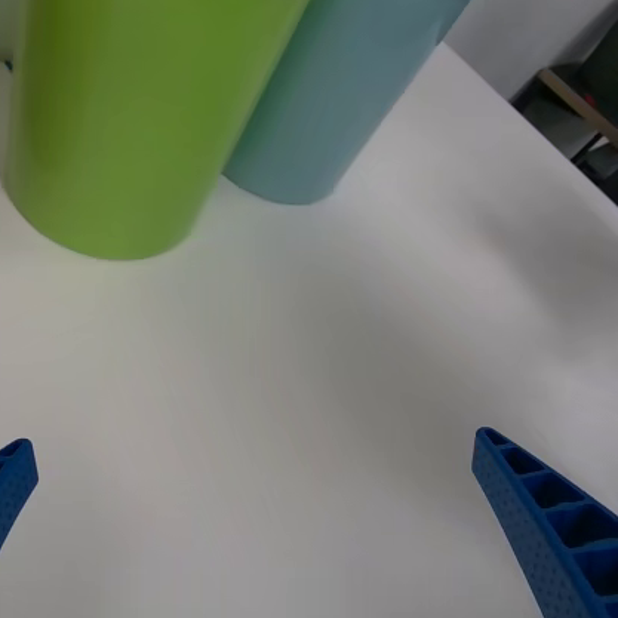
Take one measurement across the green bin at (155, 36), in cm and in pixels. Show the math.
Real size ~ 14.9 cm
Edge pixels: (19, 28), (285, 44)
Size in pixels = sqrt((285 - 19)**2 + (44 - 28)**2) = 266 px
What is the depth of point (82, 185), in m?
0.37
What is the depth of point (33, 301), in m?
0.38
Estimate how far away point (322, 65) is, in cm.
42.5
